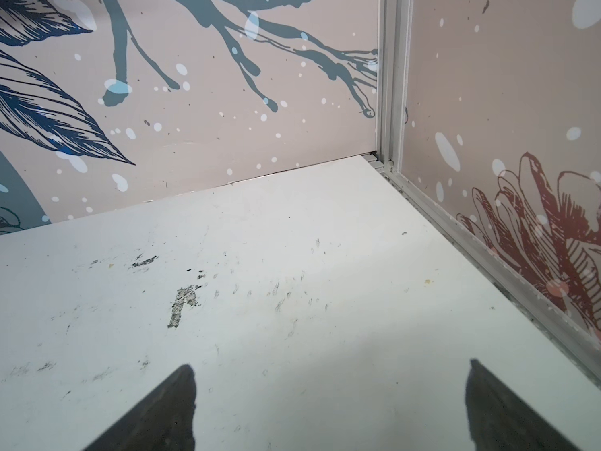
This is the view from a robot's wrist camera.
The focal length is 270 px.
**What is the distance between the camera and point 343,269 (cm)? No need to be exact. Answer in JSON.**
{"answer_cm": 28}

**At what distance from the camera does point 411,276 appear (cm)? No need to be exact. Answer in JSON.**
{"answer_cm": 26}

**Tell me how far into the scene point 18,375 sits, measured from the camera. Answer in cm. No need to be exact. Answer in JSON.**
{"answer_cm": 25}

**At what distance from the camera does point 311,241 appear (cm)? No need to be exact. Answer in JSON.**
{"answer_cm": 32}

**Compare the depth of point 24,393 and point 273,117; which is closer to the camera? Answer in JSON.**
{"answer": "point 24,393"}

